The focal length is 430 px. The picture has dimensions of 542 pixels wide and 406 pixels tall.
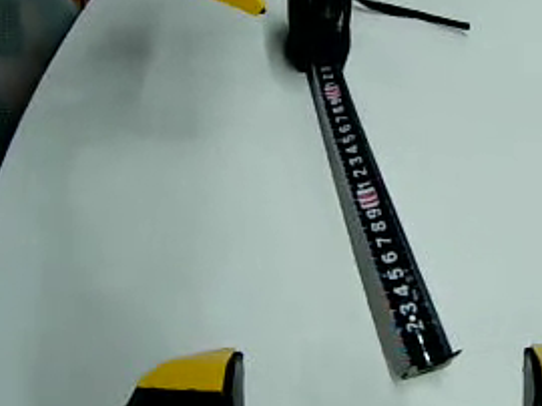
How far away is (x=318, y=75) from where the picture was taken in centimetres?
31.0

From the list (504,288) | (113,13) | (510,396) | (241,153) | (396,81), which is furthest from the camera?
(113,13)

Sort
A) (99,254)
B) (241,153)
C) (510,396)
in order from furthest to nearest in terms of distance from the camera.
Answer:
(241,153) → (99,254) → (510,396)

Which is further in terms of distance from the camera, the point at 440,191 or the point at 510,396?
the point at 440,191

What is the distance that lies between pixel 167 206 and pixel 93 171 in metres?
0.066

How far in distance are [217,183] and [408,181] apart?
0.118m

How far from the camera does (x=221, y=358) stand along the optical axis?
0.341 ft

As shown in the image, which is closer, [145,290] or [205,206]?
[145,290]

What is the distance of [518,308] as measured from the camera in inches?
7.64

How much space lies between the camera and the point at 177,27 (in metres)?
0.384

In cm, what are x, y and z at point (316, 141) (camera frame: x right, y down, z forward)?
(3.0, -4.0, 27.8)

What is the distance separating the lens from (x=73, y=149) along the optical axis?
0.942ft

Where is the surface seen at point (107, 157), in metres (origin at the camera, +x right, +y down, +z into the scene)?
(-0.115, -0.028, 0.280)

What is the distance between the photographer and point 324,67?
1.035ft

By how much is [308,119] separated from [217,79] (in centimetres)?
8.7

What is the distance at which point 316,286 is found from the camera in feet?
0.707

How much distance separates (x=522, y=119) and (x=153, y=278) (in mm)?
284

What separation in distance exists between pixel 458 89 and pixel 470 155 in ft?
0.249

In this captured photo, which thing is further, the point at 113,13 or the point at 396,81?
the point at 113,13

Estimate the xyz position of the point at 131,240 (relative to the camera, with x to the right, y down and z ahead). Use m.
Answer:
(-0.082, 0.023, 0.239)

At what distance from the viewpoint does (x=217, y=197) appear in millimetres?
255

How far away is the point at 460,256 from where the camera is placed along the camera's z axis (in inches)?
8.56

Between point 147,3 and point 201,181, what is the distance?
0.278 m
